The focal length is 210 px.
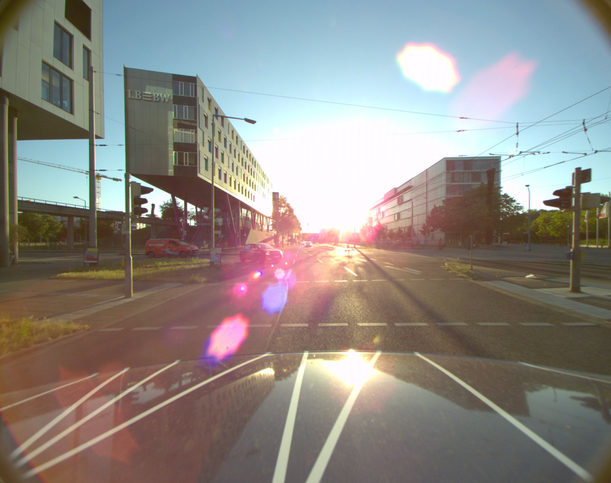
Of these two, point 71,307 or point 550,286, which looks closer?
point 71,307

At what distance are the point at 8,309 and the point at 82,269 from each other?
9.04 meters

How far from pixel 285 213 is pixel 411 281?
4588 cm

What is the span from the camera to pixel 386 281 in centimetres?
804

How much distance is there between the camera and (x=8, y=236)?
43.4 feet

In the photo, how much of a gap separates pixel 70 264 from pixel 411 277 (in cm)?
2266

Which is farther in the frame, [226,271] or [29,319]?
[226,271]

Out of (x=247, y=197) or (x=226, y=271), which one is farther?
(x=247, y=197)

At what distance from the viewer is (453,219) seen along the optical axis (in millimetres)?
50463

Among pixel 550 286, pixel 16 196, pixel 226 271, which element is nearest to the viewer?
pixel 550 286

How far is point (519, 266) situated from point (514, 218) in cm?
5705

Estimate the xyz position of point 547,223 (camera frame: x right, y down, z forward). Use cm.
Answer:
(6800, -570, 6064)

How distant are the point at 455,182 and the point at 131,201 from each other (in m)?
77.8

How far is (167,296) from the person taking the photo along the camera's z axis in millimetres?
6869

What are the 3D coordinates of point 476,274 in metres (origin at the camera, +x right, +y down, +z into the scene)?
(6.91, 1.23, 8.74)

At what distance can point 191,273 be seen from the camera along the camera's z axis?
1063 cm

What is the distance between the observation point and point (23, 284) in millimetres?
7930

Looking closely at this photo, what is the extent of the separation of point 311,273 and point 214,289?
435cm

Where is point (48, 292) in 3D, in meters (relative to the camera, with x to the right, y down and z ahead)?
(-8.06, 1.52, 6.69)

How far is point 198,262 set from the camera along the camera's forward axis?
16.3m

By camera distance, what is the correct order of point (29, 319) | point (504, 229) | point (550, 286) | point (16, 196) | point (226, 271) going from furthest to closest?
point (504, 229) → point (16, 196) → point (226, 271) → point (550, 286) → point (29, 319)

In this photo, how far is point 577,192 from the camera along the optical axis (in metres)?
5.52

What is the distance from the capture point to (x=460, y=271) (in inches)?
363
